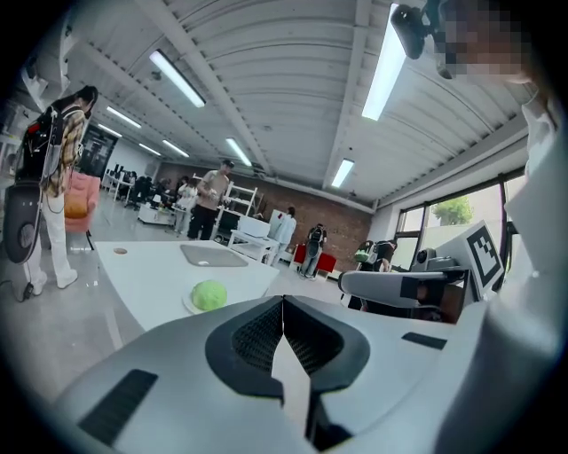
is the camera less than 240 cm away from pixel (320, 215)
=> nope
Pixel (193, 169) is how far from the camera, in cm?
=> Looks like 504.2 cm.
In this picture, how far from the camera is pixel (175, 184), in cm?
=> The depth is 502.9 cm.
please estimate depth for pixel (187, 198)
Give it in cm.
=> Estimated at 312.2 cm.
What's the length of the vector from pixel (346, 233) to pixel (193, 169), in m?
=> Around 6.775 m, point to point.
